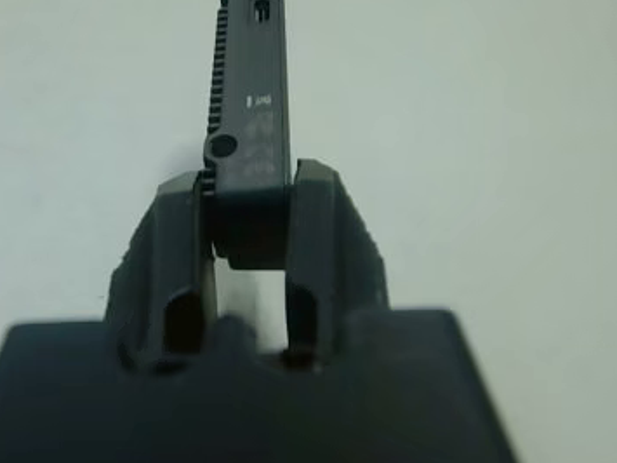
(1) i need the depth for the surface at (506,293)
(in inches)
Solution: The depth is 6.4 inches.
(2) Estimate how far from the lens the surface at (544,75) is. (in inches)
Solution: 11.9 inches or so.
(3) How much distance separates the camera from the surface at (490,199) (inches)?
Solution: It's about 7.7 inches away.
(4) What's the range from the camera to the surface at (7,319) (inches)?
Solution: Approximately 4.2 inches.
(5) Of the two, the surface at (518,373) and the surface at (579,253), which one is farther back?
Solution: The surface at (579,253) is the farther one.
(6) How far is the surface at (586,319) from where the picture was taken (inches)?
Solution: Somewhere near 6.4 inches.
